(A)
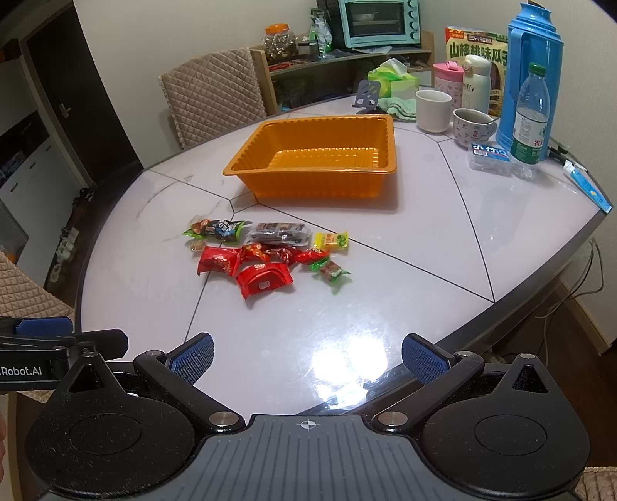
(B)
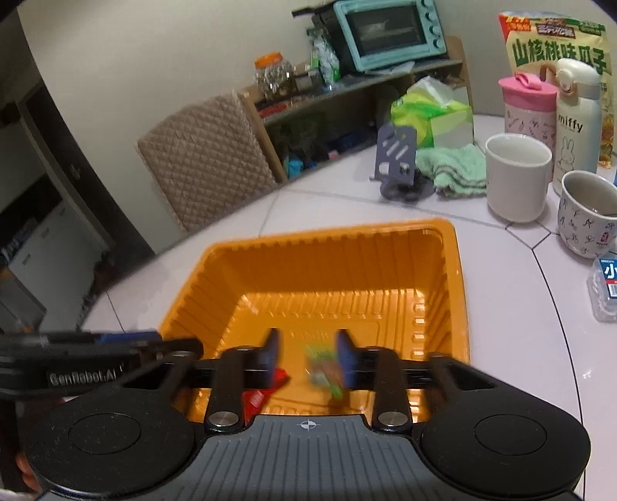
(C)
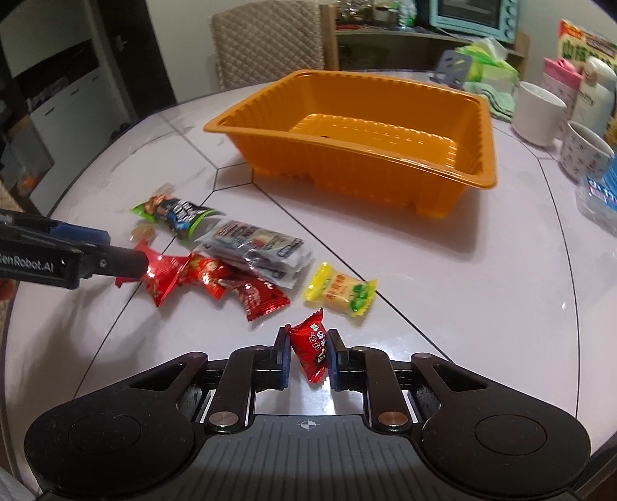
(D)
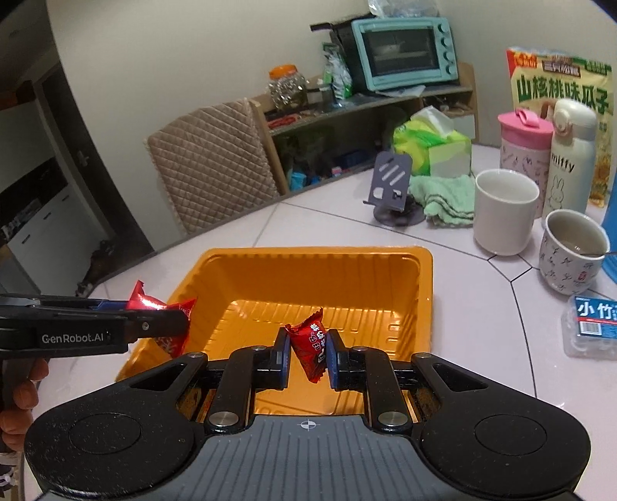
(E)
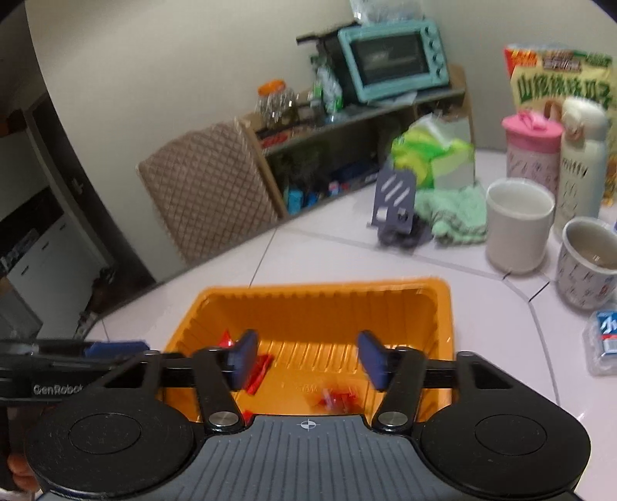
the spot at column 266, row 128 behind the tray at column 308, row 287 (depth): 29.6 inches
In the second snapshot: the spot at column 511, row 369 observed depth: 7.2 inches
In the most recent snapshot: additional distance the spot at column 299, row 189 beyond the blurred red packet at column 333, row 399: 36.5 inches
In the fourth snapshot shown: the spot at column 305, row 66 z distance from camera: 40.9 inches
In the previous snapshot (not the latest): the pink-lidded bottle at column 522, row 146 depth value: 11.1 inches
